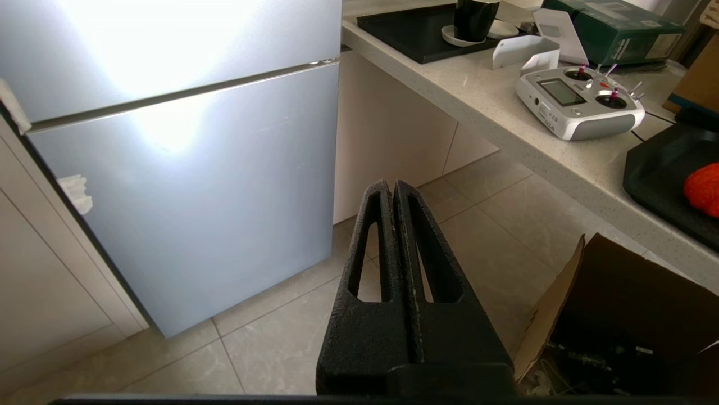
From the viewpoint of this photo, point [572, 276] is 96.1 cm away.
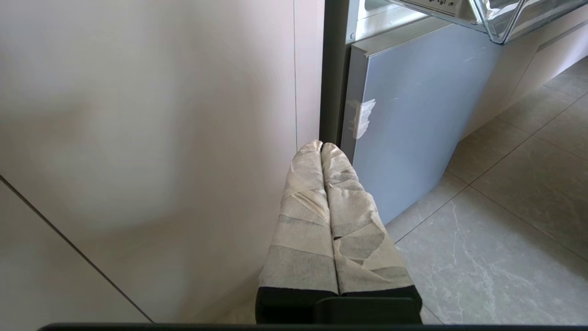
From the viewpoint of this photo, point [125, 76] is 39.7 cm away.
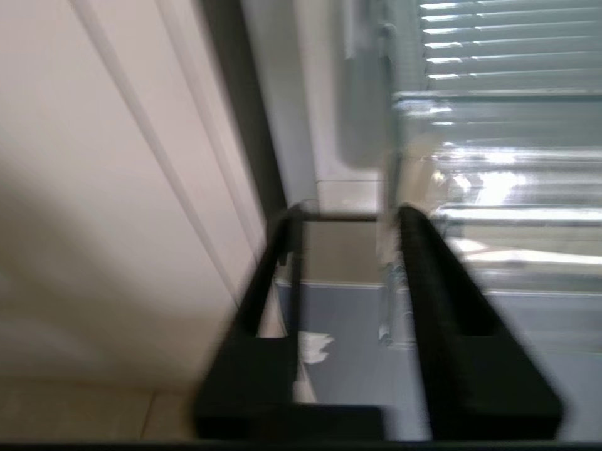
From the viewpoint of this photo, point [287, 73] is 24.5 cm away.
